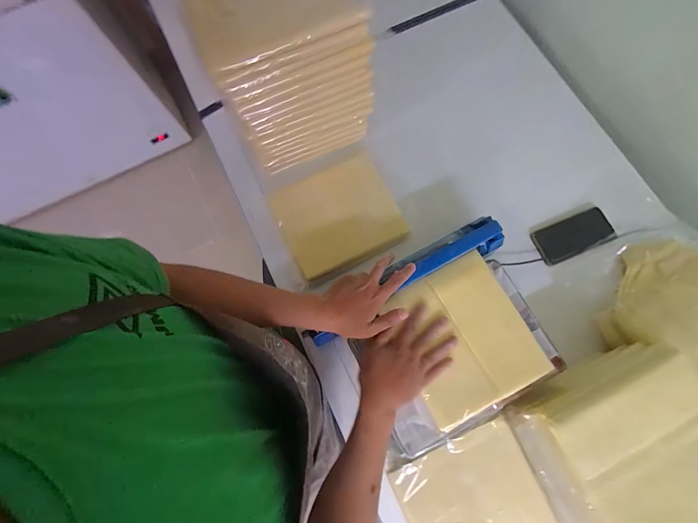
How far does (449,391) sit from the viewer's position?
467mm

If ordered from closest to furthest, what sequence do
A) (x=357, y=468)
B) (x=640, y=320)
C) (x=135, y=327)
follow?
(x=135, y=327)
(x=357, y=468)
(x=640, y=320)

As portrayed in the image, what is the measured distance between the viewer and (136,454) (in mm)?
161

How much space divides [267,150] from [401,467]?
60.4 centimetres

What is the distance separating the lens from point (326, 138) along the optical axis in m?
0.621

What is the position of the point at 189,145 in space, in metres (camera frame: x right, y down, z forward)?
(-0.971, -0.709, 1.804)

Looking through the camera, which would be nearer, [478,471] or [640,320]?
[478,471]

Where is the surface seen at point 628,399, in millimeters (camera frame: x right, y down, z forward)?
(401, 198, 426)

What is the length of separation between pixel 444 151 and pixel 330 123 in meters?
0.276

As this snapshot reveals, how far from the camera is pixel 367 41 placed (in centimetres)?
45.9

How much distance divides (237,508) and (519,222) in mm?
722

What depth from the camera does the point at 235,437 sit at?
21.5 centimetres

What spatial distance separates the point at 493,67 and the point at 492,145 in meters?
0.148

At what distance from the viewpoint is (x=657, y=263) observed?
56.7 centimetres

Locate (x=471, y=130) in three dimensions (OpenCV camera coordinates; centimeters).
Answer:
(26.9, -28.6, 65.0)

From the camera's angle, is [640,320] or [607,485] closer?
[607,485]

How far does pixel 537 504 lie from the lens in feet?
1.391

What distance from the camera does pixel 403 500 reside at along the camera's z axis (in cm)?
44.3

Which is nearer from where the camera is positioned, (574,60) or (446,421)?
(446,421)

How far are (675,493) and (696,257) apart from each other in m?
0.400

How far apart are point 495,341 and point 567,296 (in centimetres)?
23.4

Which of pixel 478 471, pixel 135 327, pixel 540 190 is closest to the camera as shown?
pixel 135 327

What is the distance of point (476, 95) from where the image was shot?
2.035 feet
